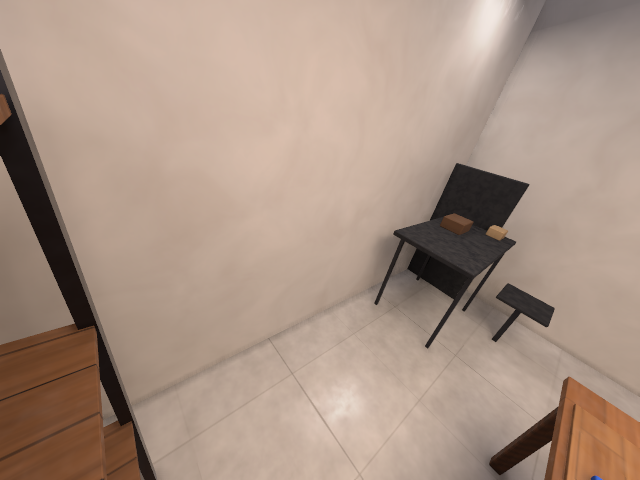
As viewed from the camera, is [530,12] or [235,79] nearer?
[235,79]

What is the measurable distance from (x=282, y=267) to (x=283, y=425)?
85.1cm

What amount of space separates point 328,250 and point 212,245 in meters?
0.808

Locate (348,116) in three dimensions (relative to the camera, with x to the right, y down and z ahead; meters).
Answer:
(0.144, -0.623, 1.194)

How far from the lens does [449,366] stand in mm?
1814

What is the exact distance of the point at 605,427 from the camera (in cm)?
85.9

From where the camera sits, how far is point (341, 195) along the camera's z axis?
1.459m

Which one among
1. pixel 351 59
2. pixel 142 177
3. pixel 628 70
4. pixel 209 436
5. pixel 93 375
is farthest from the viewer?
pixel 628 70

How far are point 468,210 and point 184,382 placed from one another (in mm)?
2658

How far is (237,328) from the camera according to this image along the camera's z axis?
145.2 centimetres

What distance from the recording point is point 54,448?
1.141ft

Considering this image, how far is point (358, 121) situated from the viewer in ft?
4.108

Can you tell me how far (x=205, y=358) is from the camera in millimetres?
1402

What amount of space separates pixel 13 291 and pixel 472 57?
258.3 cm

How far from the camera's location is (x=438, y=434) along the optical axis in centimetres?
138.9

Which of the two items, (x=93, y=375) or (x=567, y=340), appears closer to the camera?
(x=93, y=375)

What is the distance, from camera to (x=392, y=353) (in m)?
1.815

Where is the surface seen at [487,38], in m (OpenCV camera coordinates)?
(1.148, -1.381, 1.622)

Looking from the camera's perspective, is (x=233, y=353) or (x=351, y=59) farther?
(x=233, y=353)

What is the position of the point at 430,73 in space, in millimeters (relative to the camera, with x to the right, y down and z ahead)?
(666, -1004, 1427)

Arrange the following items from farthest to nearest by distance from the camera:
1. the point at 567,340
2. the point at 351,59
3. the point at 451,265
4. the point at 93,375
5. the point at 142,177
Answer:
the point at 567,340 > the point at 451,265 > the point at 351,59 > the point at 142,177 > the point at 93,375

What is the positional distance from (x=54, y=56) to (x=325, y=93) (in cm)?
84.4

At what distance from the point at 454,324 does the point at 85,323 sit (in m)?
2.550
